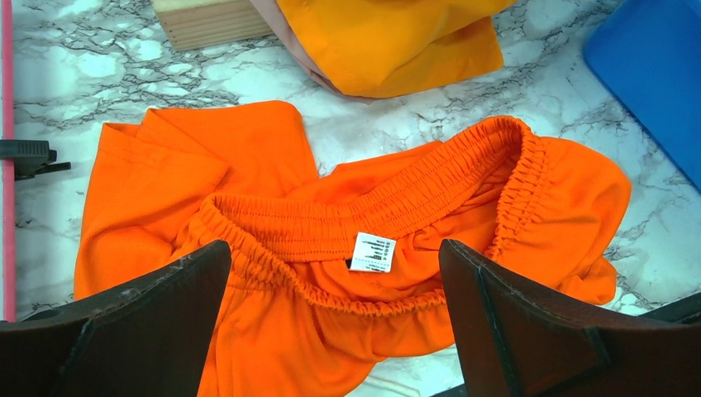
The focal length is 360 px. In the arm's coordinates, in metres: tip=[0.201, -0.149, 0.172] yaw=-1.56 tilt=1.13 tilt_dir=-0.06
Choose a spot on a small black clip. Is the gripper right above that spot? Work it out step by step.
Small black clip: at (30, 153)
Where the gripper would land: (318, 269)
Gap right in the picture ≈ -0.204 m
Gap up in the picture ≈ 0.077 m
Picture right, in the arm's axes = (cos(yaw), sin(yaw)) = (cos(-1.56), sin(-1.56)) = (0.011, -1.000)
Picture up, in the arm's axes = (-sin(yaw), cos(yaw)) = (1.000, 0.011)
Move = gap right · picture right + gap up · picture up = -0.204 · (0.011, -1.000) + 0.077 · (1.000, 0.011) = (0.075, 0.205) m
New position = tip + move = (0.201, -0.149) + (0.075, 0.205) = (0.276, 0.056) m
Length of the move = √(0.075² + 0.205²) = 0.218 m
Lined up (within 0.02 m)? 0.218 ≥ 0.02, so no
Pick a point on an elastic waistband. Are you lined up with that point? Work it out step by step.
Elastic waistband: at (305, 231)
Where the gripper would land: (318, 269)
Gap right in the picture ≈ -0.011 m
Gap up in the picture ≈ 0.029 m
Picture right, in the arm's axes = (cos(yaw), sin(yaw)) = (cos(-1.56), sin(-1.56)) = (0.011, -1.000)
Picture up, in the arm's axes = (-sin(yaw), cos(yaw)) = (1.000, 0.011)
Move = gap right · picture right + gap up · picture up = -0.011 · (0.011, -1.000) + 0.029 · (1.000, 0.011) = (0.029, 0.011) m
New position = tip + move = (0.201, -0.149) + (0.029, 0.011) = (0.230, -0.138) m
Length of the move = √(0.029² + 0.011²) = 0.031 m
Lined up (within 0.02 m)? 0.031 ≥ 0.02, so no
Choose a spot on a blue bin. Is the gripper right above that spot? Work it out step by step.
Blue bin: at (643, 47)
Where the gripper would land: (318, 269)
Gap right in the picture ≈ 0.296 m
Gap up in the picture ≈ 0.204 m
Picture right, in the arm's axes = (cos(yaw), sin(yaw)) = (cos(-1.56), sin(-1.56)) = (0.011, -1.000)
Picture up, in the arm's axes = (-sin(yaw), cos(yaw)) = (1.000, 0.011)
Move = gap right · picture right + gap up · picture up = 0.296 · (0.011, -1.000) + 0.204 · (1.000, 0.011) = (0.207, -0.294) m
New position = tip + move = (0.201, -0.149) + (0.207, -0.294) = (0.408, -0.443) m
Length of the move = √(0.207² + (-0.294)²) = 0.360 m
Lined up (within 0.02 m)? 0.360 ≥ 0.02, so no
